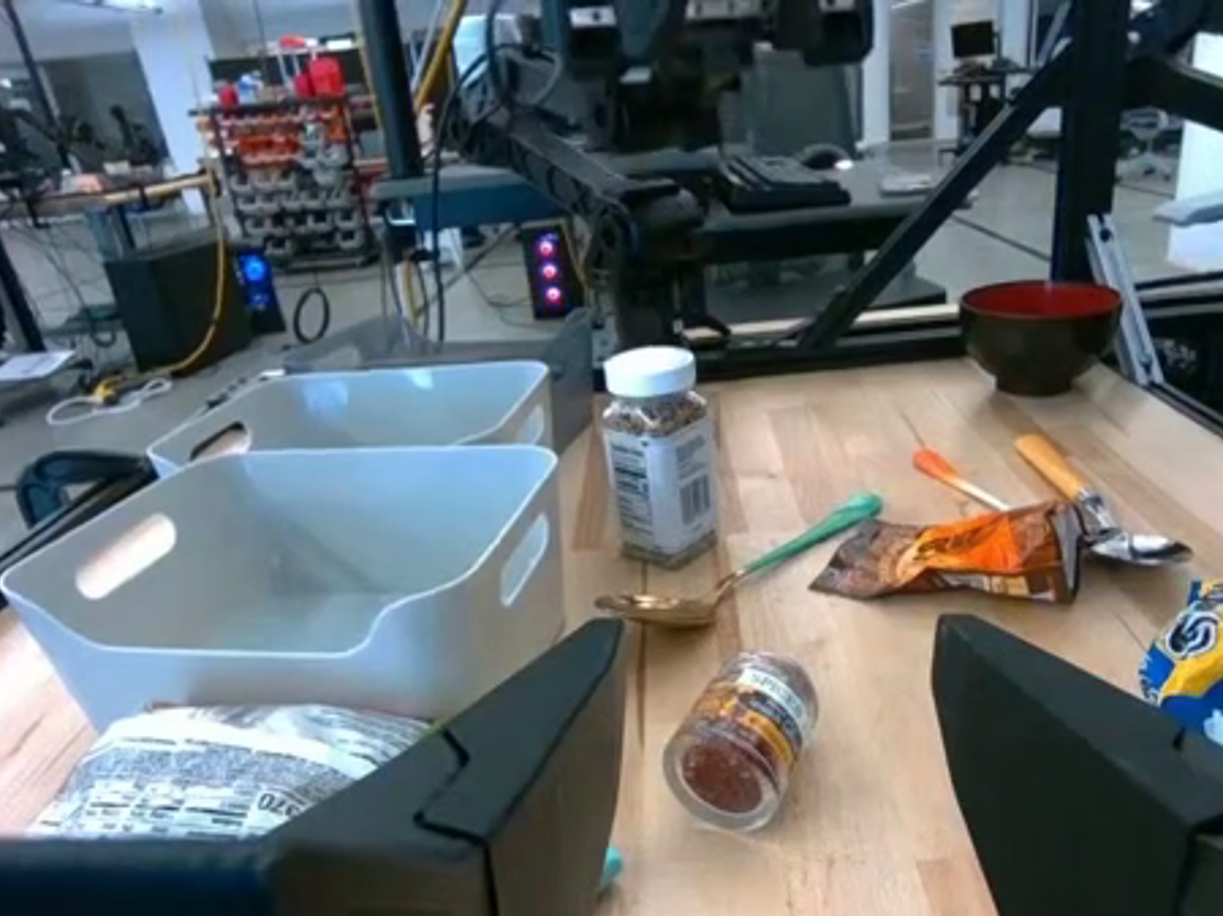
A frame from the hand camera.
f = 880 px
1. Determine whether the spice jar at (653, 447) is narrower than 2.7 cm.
No
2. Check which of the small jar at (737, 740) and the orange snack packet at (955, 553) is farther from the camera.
The orange snack packet
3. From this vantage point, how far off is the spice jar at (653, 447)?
42.9 cm
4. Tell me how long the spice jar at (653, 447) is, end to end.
11.2 cm
